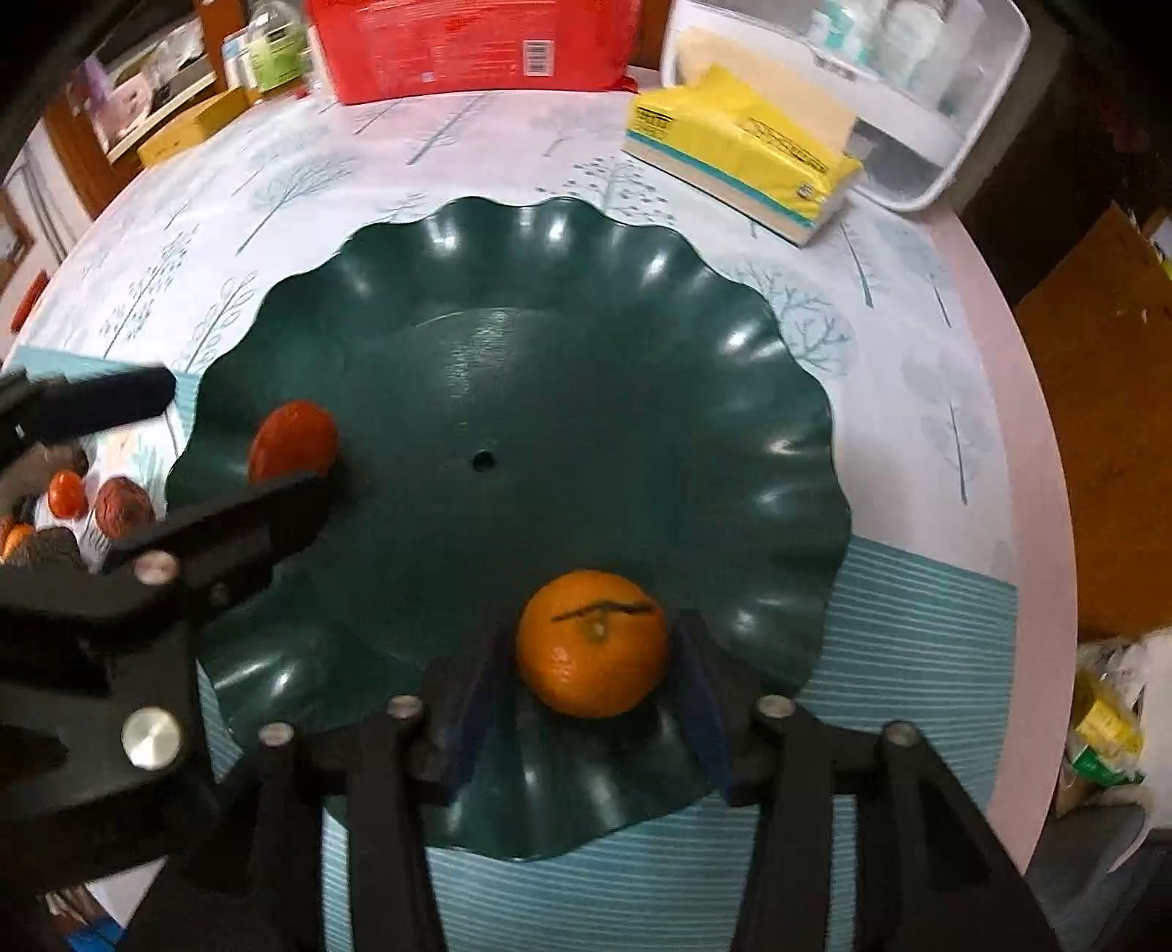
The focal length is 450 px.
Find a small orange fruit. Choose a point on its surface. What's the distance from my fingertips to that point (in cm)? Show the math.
Where the fingertips would meet: pixel (591, 626), depth ≈ 12.9 cm
Small orange fruit: pixel (592, 636), depth ≈ 9.9 cm
Ahead = object depth − fingertip depth = 9.9 − 12.9 = -3.0 cm
Right of the fingertips ≈ 0.0 cm
Down from the fingertips ≈ -0.6 cm
Straight-line distance = √(ahead² + right² + down²) = √((-3.0)² + 0.0² + (-0.6)²) = 3.1 cm
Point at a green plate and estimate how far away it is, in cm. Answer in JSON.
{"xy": [547, 391], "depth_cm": 15.5}
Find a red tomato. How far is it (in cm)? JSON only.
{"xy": [299, 434], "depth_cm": 11.5}
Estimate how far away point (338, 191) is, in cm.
20.0
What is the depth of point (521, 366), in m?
0.157
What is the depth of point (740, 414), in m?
0.149
